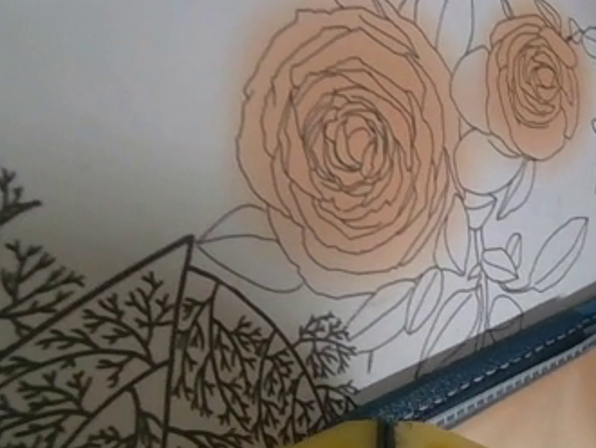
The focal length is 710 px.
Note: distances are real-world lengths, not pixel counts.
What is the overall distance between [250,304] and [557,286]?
0.06m

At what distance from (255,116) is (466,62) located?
4.1 cm

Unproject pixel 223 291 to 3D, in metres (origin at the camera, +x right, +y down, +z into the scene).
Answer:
(-0.009, 0.008, 0.088)

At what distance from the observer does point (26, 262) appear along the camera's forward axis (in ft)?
0.25

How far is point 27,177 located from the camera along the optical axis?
0.250ft

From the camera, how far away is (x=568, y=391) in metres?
0.12

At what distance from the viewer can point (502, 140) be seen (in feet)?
0.38

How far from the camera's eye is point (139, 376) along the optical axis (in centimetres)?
8.3

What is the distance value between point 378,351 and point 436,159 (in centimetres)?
3.1

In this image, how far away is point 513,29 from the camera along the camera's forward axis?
118 millimetres

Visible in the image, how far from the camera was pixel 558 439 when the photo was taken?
0.11 m

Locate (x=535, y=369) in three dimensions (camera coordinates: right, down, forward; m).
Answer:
(0.039, 0.024, 0.113)

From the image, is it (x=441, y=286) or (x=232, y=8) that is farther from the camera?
(x=441, y=286)

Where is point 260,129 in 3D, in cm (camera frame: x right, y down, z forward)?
(-0.5, -1.2, 9.1)

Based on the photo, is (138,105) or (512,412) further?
(512,412)

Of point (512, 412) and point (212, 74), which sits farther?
point (512, 412)

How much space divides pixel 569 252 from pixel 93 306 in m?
0.09

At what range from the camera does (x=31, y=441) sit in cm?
7.7

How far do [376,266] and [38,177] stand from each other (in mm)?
47

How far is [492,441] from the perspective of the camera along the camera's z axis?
0.11 metres

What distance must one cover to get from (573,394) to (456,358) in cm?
2.3
